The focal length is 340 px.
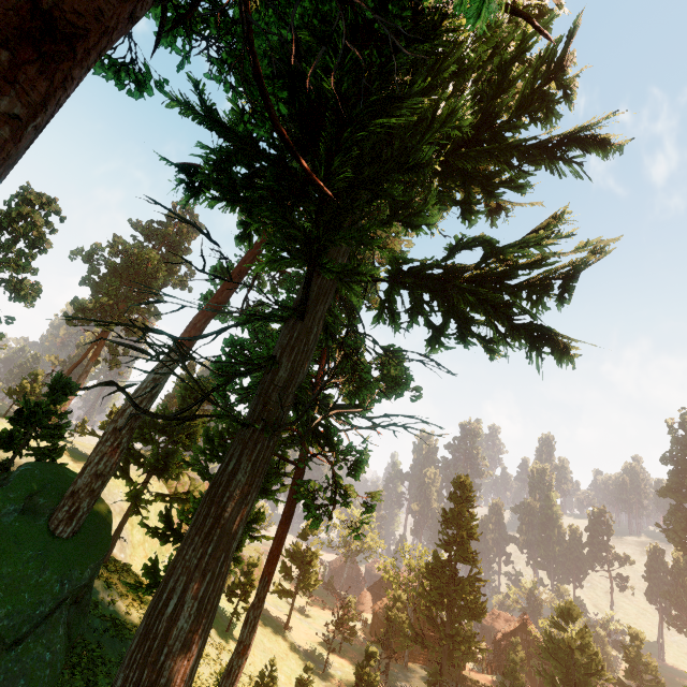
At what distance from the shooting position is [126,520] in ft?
92.6

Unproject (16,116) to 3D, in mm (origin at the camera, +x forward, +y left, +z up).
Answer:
(1238, 1178, 818)

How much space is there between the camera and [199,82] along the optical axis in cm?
779

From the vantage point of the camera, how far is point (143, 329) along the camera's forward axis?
26.2 feet

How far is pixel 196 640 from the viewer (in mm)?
8164

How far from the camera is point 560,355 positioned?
1589 centimetres

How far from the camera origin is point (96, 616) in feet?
66.9

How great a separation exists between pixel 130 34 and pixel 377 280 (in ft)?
34.6

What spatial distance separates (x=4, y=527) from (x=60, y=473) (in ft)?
15.8

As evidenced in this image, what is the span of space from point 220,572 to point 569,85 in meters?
20.8

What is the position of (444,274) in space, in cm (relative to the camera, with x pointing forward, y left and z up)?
(1395, -412, 281)

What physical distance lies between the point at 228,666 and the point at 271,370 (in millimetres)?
13703

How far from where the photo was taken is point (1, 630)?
1333 cm

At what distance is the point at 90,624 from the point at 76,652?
2626 mm

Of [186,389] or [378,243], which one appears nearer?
[378,243]

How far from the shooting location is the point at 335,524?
225 feet

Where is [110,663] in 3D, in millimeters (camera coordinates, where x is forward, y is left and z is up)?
(18391, 12500, -17155)

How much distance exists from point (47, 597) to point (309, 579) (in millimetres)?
30300

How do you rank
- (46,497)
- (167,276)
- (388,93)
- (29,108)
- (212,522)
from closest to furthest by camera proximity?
(29,108), (388,93), (212,522), (46,497), (167,276)

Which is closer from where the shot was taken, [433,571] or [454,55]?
[454,55]

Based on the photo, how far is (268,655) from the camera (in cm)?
3278

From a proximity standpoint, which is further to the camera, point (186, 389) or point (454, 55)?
point (186, 389)

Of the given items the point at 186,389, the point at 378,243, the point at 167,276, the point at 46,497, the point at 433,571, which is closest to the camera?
the point at 378,243
